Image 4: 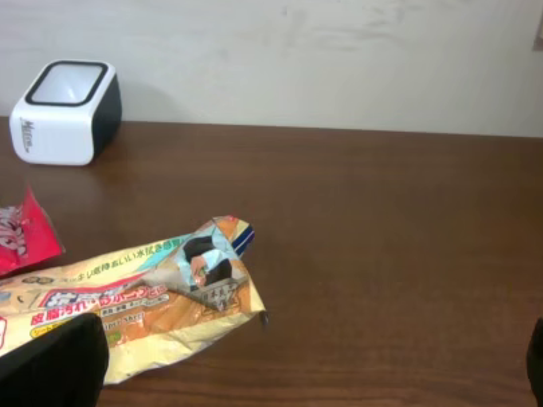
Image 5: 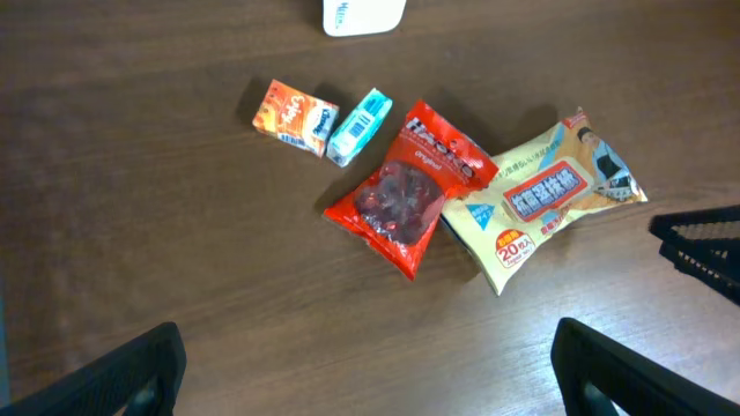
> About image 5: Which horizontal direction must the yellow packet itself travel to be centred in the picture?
left
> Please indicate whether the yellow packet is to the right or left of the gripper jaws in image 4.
left
